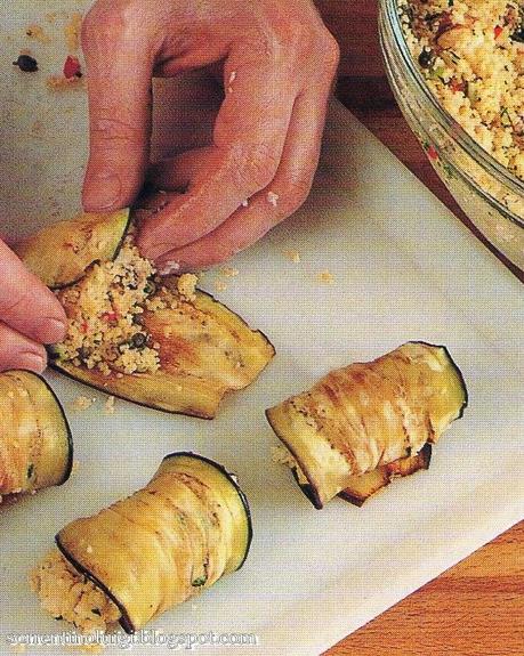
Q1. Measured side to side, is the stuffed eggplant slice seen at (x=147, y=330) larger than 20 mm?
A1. Yes

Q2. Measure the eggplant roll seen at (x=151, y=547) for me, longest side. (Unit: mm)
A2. 72

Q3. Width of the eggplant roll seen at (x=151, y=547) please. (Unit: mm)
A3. 37

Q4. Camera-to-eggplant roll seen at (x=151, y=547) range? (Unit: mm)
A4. 542

